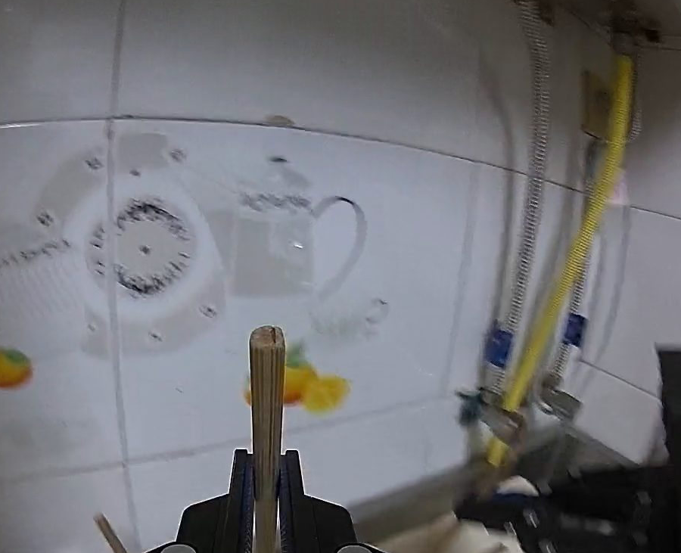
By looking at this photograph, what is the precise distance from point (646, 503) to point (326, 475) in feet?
1.002

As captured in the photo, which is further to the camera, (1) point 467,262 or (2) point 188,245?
(1) point 467,262

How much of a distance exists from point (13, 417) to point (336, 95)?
330 mm

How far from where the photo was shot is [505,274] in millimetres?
499

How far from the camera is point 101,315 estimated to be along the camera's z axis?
0.898 ft

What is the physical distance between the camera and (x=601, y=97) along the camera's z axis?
1.817 feet

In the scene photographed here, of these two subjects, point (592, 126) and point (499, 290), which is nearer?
point (499, 290)

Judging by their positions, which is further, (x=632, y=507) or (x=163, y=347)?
(x=163, y=347)

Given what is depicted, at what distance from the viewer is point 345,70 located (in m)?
0.337

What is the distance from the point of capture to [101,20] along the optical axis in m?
0.233

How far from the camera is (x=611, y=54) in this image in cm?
56.5

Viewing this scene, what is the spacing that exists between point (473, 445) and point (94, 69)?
56.2cm

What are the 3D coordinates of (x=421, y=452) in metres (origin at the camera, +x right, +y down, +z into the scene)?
(0.096, 0.194, 0.495)

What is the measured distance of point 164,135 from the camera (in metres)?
0.274

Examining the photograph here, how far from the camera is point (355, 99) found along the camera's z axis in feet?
1.141

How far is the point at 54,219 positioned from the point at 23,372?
104 mm

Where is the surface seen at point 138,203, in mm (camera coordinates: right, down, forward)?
(-126, -49, 274)

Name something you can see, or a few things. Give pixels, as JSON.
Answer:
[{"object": "pale chopstick", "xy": [265, 402]}]
